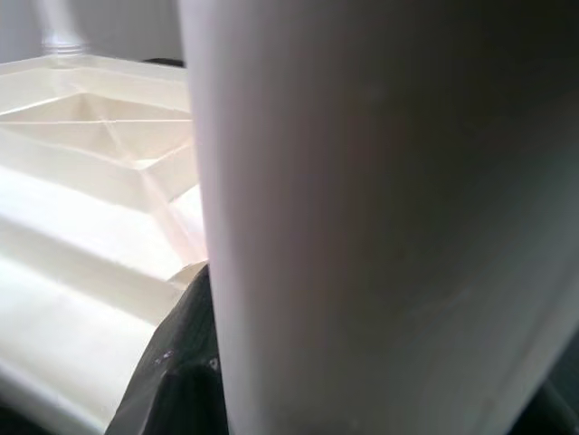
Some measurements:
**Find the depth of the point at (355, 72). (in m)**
0.045

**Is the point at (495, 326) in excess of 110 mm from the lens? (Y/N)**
N.

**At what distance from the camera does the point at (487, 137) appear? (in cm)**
4.6

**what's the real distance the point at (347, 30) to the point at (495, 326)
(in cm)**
5.4

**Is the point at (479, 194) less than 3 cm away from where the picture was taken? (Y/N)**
N.

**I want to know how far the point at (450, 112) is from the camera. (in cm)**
4.4

